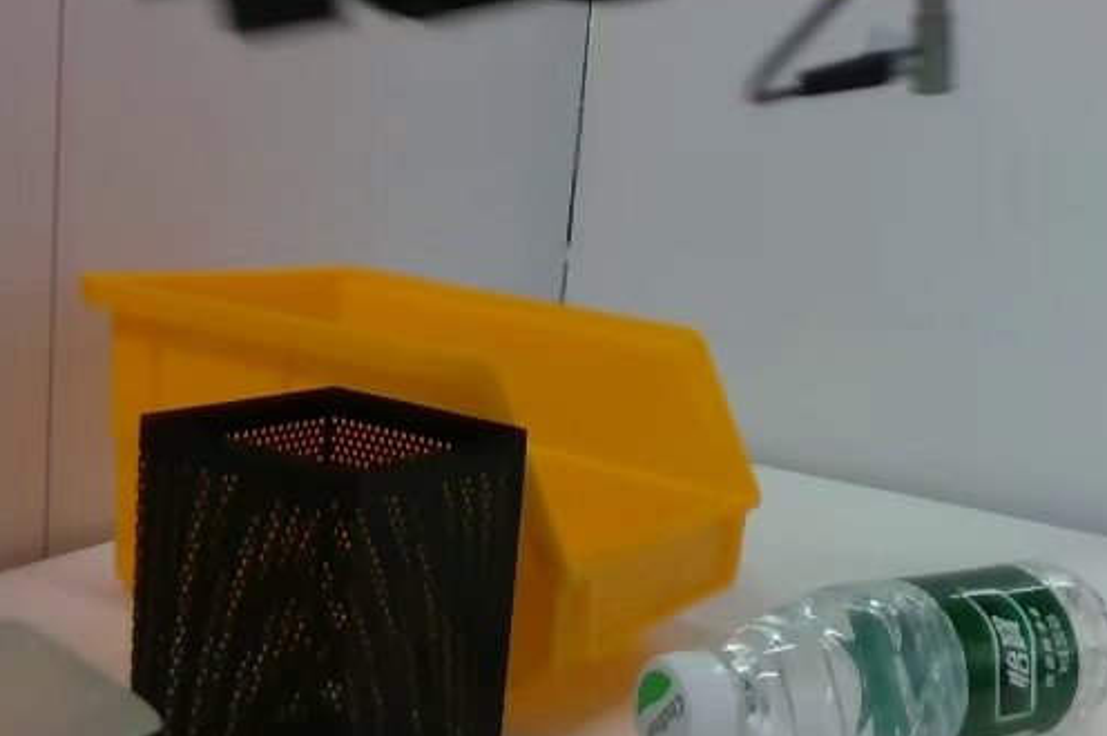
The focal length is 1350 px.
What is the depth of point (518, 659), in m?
0.431
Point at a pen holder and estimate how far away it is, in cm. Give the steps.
Pixel: (326, 534)
Edge pixels: (134, 632), (504, 657)
Size in pixels = √((504 - 134)² + (657 - 632)²) = 371 px
Physical size ≈ 9.7 cm
Depth = focal length × physical size / size in pixels = 1350 × 9.7 / 371 = 35.3 cm
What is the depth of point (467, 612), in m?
0.365
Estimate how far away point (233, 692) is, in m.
0.342
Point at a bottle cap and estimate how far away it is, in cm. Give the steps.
Pixel: (688, 692)
Edge pixels: (634, 709), (742, 709)
Size in pixels = 742 - 634 = 108 px
Physical size ≈ 3.2 cm
Depth = focal length × physical size / size in pixels = 1350 × 3.2 / 108 = 40.0 cm
